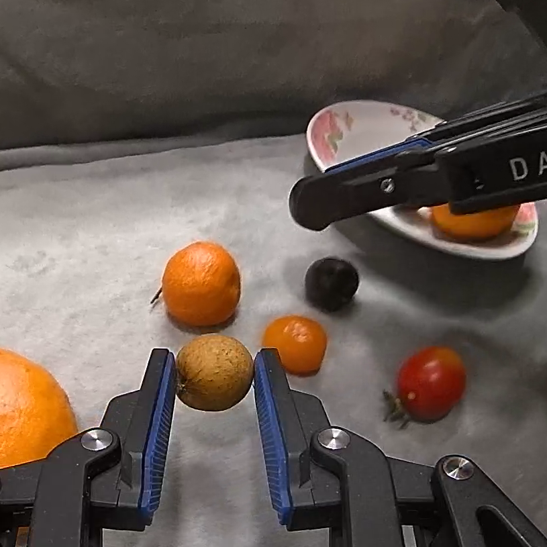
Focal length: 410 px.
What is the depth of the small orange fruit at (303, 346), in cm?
18.0
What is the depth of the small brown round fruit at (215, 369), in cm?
12.6
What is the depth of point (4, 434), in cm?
10.0
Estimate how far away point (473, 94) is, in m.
0.346
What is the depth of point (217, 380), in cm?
11.6
